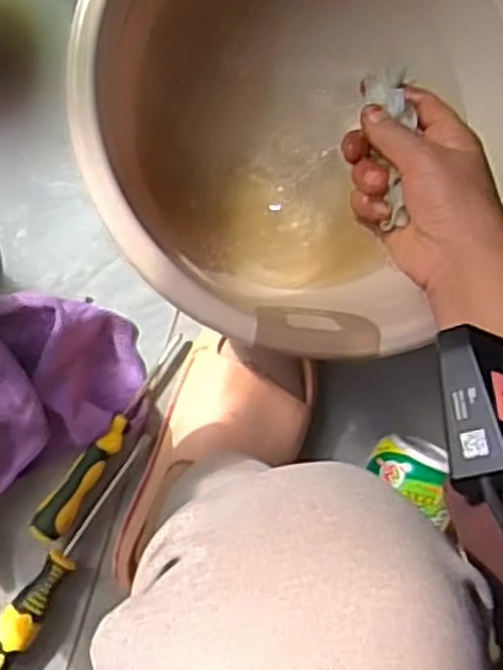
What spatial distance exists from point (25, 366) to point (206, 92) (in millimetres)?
268

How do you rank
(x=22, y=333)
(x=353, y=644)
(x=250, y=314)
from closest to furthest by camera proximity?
1. (x=353, y=644)
2. (x=250, y=314)
3. (x=22, y=333)

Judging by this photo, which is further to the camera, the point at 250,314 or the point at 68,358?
the point at 68,358

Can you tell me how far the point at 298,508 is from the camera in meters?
0.27

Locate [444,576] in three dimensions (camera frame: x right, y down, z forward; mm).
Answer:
(59, 73, 255)

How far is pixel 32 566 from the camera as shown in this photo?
67.2cm

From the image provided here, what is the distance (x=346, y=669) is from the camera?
8.94 inches

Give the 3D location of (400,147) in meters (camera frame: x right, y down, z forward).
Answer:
(0.089, -0.111, 0.470)

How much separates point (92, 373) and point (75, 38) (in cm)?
27.6

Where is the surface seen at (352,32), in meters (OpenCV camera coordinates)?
(0.088, -0.260, 0.670)

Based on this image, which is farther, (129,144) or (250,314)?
(129,144)

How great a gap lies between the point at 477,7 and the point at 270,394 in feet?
1.16

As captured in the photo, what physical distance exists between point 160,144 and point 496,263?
319 mm

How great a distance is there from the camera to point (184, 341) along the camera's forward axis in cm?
68.7

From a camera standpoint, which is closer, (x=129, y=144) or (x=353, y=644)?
(x=353, y=644)

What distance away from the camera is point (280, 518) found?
26.3 cm

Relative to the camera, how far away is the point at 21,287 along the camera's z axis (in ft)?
2.16

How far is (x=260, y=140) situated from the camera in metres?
0.68

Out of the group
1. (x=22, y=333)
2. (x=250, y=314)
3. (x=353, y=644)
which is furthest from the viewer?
(x=22, y=333)

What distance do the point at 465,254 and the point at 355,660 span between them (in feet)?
0.85

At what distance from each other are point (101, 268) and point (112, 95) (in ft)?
0.48

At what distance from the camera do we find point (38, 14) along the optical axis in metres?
0.64

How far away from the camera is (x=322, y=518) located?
0.26 m
